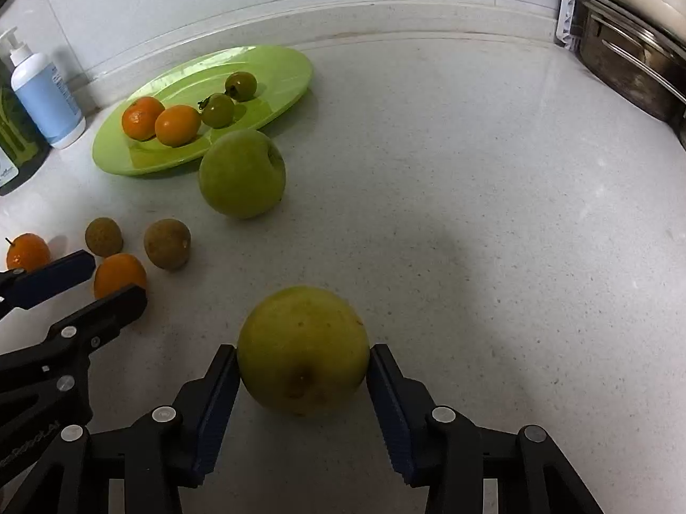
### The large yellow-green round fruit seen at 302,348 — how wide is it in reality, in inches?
1.7 in

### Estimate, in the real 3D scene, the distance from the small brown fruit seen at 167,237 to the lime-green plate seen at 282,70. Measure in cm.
20.7 cm

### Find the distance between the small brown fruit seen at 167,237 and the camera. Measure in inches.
6.3 in

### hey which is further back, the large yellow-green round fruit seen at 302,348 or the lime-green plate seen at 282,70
The lime-green plate

